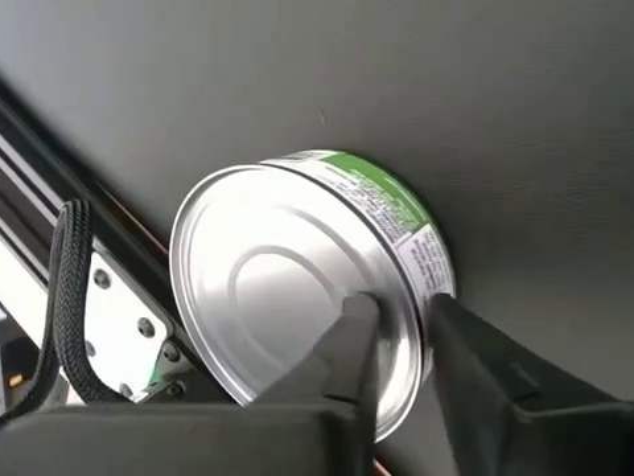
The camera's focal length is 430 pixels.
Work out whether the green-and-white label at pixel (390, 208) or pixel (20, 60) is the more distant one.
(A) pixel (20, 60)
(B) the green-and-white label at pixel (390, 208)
A

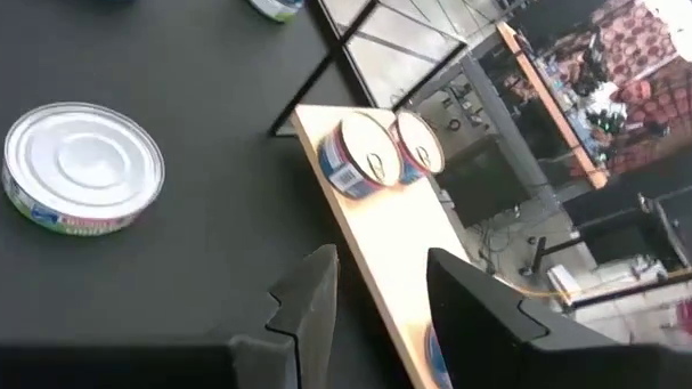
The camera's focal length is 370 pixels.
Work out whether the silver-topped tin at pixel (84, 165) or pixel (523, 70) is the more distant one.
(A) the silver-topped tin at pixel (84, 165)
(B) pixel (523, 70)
B

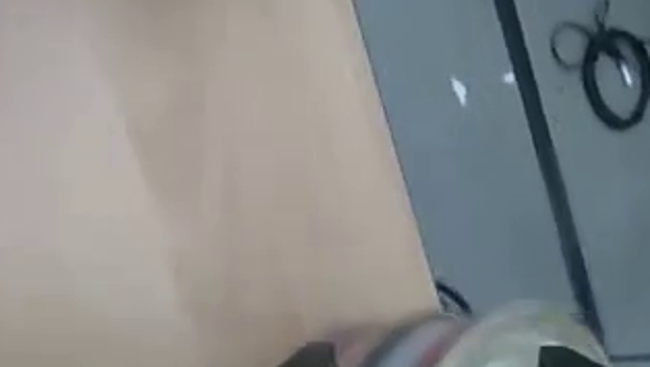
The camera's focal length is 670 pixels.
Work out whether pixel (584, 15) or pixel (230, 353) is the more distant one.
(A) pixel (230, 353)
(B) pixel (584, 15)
B

